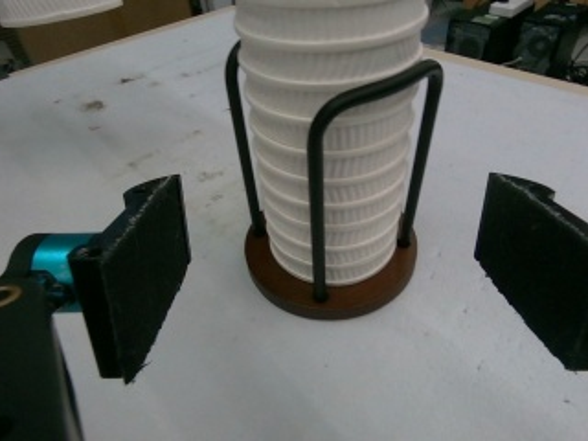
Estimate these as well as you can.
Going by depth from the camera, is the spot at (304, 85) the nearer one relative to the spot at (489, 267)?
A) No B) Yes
A
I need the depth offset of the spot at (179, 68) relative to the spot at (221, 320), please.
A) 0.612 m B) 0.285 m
B
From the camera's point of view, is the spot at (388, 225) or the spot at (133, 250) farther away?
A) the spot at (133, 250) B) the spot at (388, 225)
B
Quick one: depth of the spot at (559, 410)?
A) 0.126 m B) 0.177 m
B
